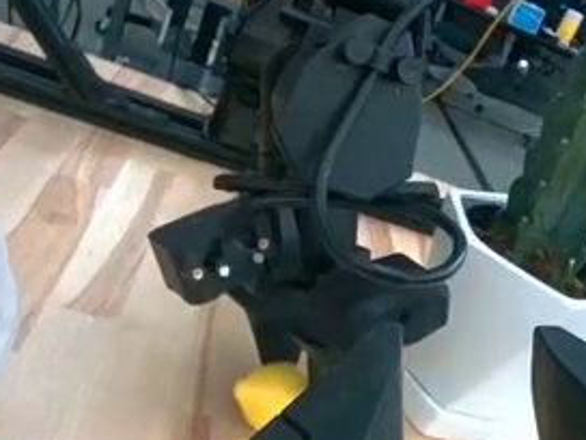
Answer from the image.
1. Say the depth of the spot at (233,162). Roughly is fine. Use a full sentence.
The estimated depth of the spot at (233,162) from the camera is 0.73m.
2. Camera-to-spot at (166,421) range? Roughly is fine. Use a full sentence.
In this image, the depth of the spot at (166,421) is roughly 0.41m.
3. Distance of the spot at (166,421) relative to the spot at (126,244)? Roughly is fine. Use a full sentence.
As the crow flies, the spot at (126,244) to the spot at (166,421) is 0.18m.
